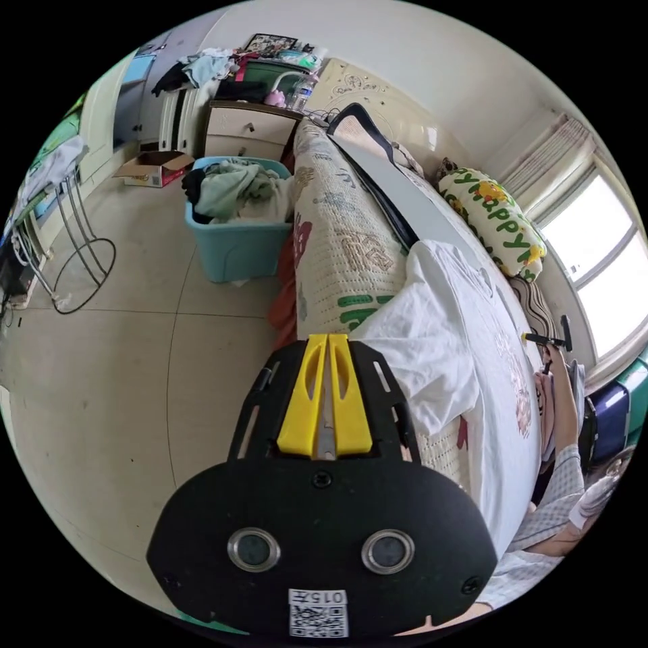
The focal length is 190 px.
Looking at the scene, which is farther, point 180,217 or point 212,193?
point 180,217

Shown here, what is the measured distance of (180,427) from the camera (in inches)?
16.09

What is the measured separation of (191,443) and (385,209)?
29.99 inches

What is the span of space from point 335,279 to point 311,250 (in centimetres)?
7.9

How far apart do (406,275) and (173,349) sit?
25.77 inches

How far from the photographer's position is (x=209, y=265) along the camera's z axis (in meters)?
0.540

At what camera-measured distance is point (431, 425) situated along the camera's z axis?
14.2 cm

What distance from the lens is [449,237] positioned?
452 mm

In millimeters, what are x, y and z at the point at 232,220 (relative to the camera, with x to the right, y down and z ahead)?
(-282, -332, 480)

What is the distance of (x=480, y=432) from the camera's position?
0.495 ft

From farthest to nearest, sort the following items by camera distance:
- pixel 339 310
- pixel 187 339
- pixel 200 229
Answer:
1. pixel 187 339
2. pixel 200 229
3. pixel 339 310

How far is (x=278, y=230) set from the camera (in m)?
0.502

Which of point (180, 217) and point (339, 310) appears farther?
point (180, 217)

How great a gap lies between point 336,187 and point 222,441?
705 mm

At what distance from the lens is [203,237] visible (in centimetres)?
41.7

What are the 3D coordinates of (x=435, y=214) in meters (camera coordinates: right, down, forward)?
(0.401, -0.418, 0.545)

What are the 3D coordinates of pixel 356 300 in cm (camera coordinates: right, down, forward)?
(3.4, -3.2, 20.4)

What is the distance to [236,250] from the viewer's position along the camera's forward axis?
51.1cm

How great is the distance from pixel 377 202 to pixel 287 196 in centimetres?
35.5

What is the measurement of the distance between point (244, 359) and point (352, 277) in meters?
0.490

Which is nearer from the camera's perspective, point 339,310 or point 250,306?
point 339,310

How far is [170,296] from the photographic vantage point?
537 millimetres

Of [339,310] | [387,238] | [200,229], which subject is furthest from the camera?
[200,229]
